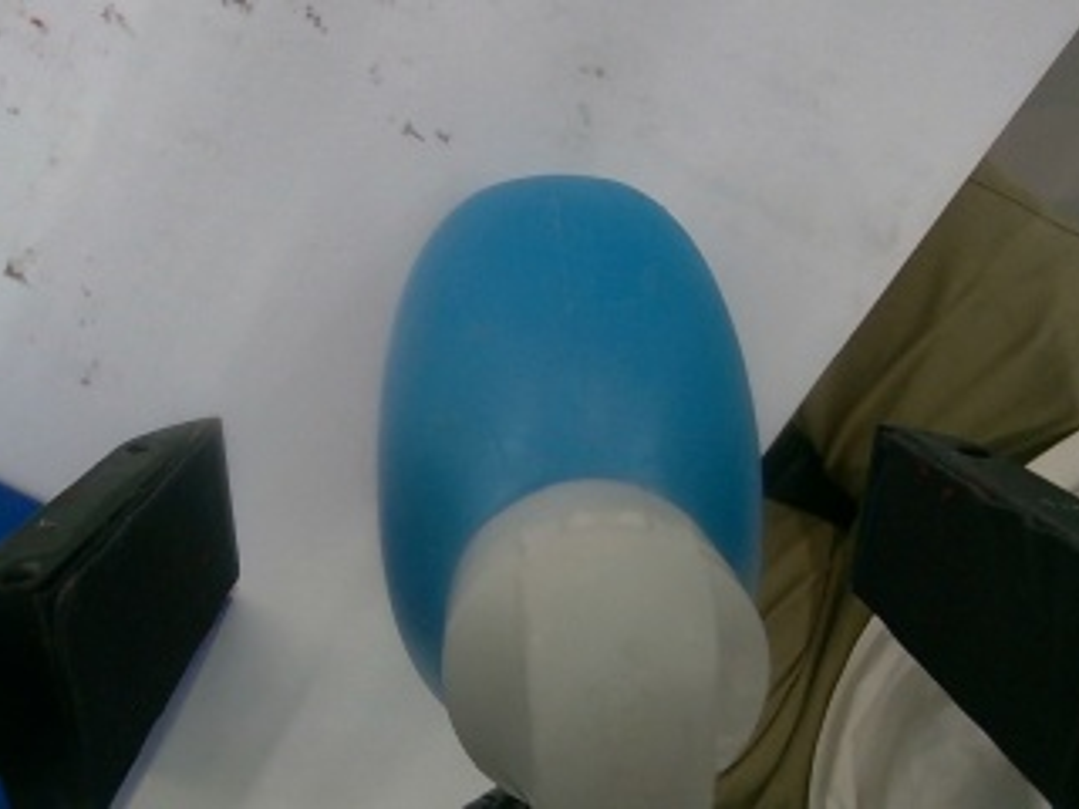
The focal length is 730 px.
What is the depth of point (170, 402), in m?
0.263
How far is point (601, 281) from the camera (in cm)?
9.3
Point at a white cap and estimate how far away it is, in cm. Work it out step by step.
Position in the image: (605, 638)
Opposite edges: (446, 645), (763, 645)
Apparent size = 763 - 446 = 317 px
Actual size ~ 3.2 cm
Depth = focal length * actual size / apparent size = 730 * 3.2 / 317 = 7.4 cm
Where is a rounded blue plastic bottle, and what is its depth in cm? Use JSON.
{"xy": [571, 396], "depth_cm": 8.6}
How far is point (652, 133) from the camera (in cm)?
23.8
